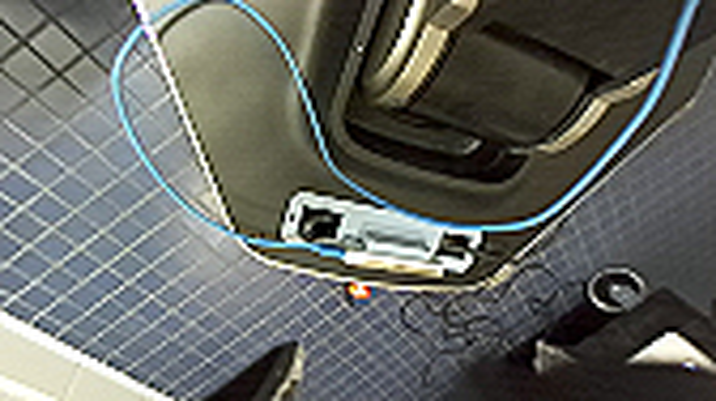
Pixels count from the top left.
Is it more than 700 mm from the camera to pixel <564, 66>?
No
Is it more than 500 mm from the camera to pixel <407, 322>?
Yes
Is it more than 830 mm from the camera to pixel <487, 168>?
No
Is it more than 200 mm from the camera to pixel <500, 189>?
Yes
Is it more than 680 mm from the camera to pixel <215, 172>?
No
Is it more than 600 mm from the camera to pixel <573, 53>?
No
